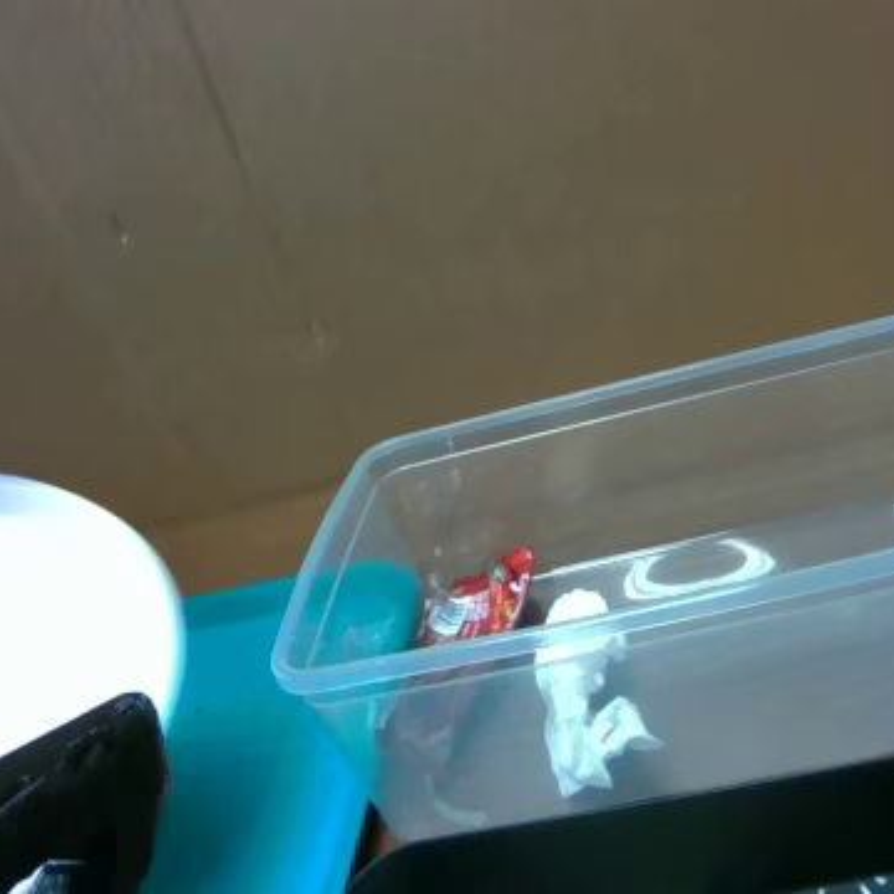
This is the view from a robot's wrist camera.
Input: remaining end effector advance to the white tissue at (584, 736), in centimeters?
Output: 15 cm
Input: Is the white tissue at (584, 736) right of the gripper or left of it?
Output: Right
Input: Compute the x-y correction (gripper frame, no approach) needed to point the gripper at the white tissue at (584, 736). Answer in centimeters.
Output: Right by 1 cm / down by 14 cm
